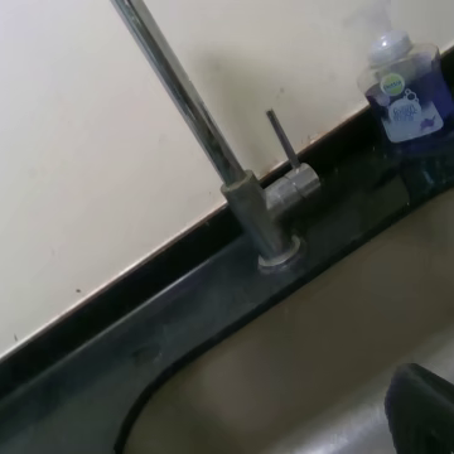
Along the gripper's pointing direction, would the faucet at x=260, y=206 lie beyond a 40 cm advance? No.
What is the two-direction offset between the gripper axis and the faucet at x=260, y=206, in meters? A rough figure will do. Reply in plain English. To line the gripper up with the faucet at x=260, y=206 in its own frame, it should move 0.06 m to the right and 0.09 m down.
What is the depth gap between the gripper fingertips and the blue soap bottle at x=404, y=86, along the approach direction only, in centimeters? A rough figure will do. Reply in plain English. Looking down the gripper's axis, the fingertips are behind the blue soap bottle at x=404, y=86 by 37 cm.
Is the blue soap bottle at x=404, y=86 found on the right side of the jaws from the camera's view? Yes.
